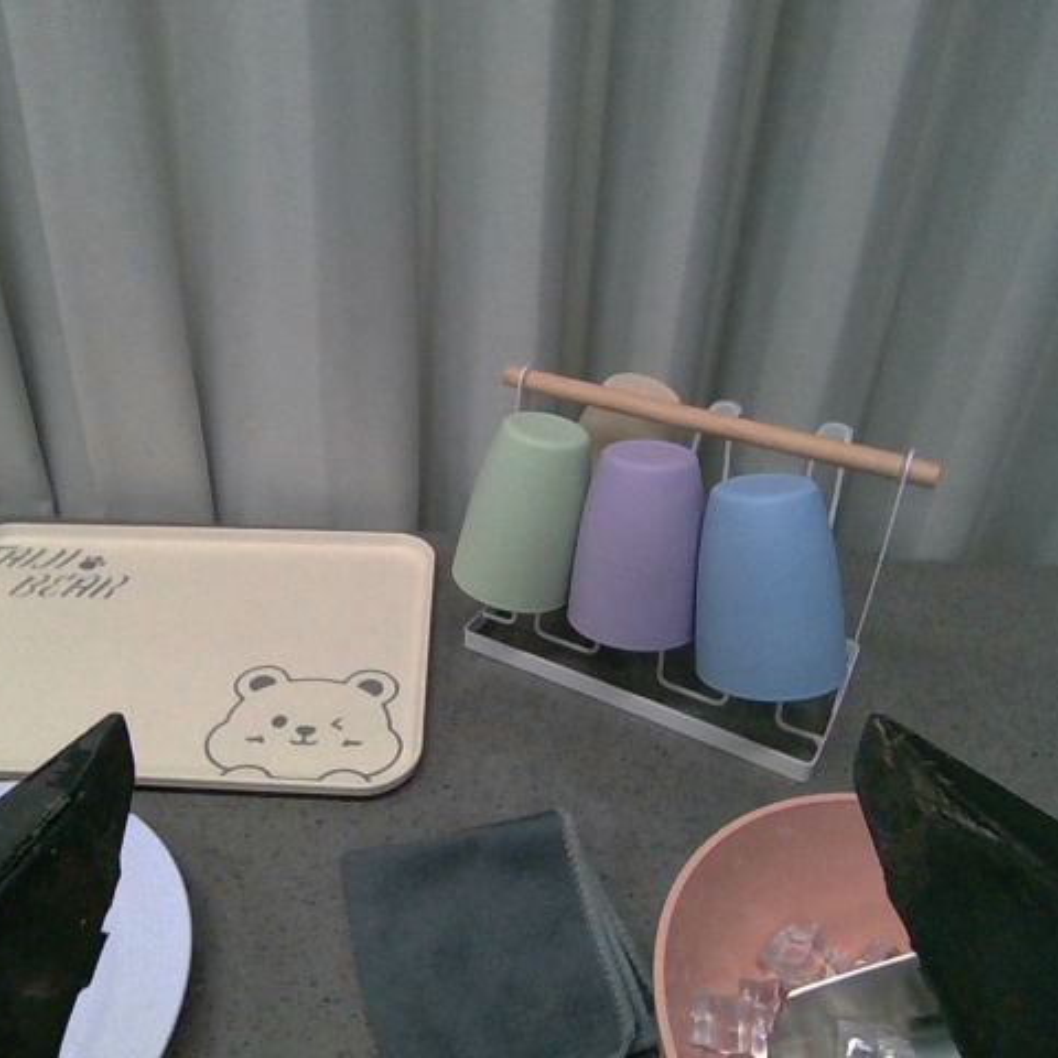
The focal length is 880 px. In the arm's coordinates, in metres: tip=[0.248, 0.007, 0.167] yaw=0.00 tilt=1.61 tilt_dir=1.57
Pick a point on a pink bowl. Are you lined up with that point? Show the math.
Pink bowl: at (768, 940)
Where the gripper would land if it went straight down: below the picture
Gap right in the picture ≈ 0.138 m
Gap up in the picture ≈ 0.168 m
Picture right, in the arm's axes = (cos(yaw), sin(yaw)) = (cos(0.00), sin(0.00)) = (1.000, 0.000)
Picture up, in the arm's axes = (-sin(yaw), cos(yaw)) = (0.000, 1.000)
Move = gap right × picture right + gap up × picture up = 0.138 × (1.000, 0.000) + 0.168 × (0.000, 1.000) = (0.138, 0.168) m
New position = tip + move = (0.248, 0.007) + (0.138, 0.168) = (0.386, 0.175) m
Distance to move = √(0.138² + 0.168²) = 0.217 m
Lined up (within 0.02 m)? 0.217 ≥ 0.02, so no
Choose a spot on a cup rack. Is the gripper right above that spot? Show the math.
Cup rack: at (763, 430)
Where the gripper would land if it went straight down: below the picture
Gap right in the picture ≈ 0.191 m
Gap up in the picture ≈ 0.389 m
Picture right, in the arm's axes = (cos(yaw), sin(yaw)) = (cos(0.00), sin(0.00)) = (1.000, 0.000)
Picture up, in the arm's axes = (-sin(yaw), cos(yaw)) = (0.000, 1.000)
Move = gap right × picture right + gap up × picture up = 0.191 × (1.000, 0.000) + 0.389 × (0.000, 1.000) = (0.191, 0.389) m
New position = tip + move = (0.248, 0.007) + (0.191, 0.389) = (0.439, 0.396) m
Distance to move = √(0.191² + 0.389²) = 0.433 m
Lined up (within 0.02 m)? 0.433 ≥ 0.02, so no
